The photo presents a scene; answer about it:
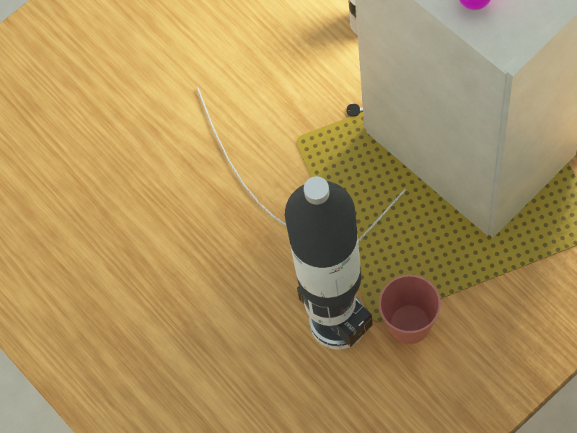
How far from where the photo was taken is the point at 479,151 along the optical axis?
214.7 centimetres

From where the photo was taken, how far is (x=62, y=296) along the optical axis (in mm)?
2399

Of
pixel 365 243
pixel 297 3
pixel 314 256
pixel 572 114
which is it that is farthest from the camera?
pixel 297 3

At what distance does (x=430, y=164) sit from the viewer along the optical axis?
233.8cm

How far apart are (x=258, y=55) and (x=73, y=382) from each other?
605mm

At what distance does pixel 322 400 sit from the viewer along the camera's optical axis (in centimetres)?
230.6

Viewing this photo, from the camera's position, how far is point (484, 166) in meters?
2.174

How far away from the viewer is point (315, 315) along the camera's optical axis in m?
2.228

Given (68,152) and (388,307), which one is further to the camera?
(68,152)

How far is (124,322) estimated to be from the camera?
7.791 feet

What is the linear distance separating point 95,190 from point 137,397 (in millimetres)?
345

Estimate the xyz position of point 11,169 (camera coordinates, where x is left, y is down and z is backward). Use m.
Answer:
(0.438, -0.075, -2.487)

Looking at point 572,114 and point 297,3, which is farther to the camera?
point 297,3

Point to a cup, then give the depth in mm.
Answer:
(410, 307), 2343 mm

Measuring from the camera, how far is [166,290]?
2.390 metres

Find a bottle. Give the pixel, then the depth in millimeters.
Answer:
(324,242), 1934 millimeters

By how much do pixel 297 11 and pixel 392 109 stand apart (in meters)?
0.348

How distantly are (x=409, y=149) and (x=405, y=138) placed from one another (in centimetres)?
3.1

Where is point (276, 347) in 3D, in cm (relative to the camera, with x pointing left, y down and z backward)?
(1.8, 19.5, -234.2)
